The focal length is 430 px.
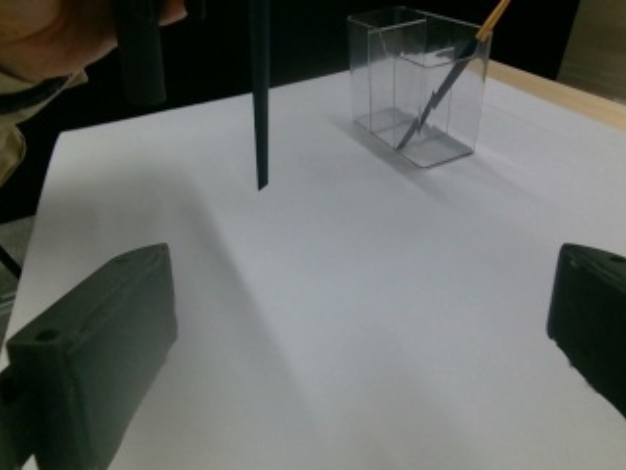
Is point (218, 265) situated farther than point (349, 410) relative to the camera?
Yes

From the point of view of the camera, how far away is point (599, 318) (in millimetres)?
78

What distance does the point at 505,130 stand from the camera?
39.1 centimetres

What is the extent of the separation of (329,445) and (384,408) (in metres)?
0.030

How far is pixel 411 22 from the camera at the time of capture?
0.360 metres

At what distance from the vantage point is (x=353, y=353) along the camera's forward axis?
219mm

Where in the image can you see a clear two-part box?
(411,87)

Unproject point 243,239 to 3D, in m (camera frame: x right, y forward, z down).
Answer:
(-0.049, 0.303, 0.003)

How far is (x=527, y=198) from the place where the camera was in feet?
1.006

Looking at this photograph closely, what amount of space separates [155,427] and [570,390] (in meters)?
0.191

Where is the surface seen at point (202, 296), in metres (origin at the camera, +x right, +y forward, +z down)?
(-0.068, 0.263, 0.038)

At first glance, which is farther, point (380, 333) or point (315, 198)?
point (315, 198)

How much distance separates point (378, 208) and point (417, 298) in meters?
0.093

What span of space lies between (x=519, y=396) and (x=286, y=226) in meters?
0.184

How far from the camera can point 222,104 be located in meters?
0.521

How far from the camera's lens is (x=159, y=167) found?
40.5 cm

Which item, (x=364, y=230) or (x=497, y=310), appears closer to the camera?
(x=497, y=310)

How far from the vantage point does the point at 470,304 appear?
23.6 centimetres
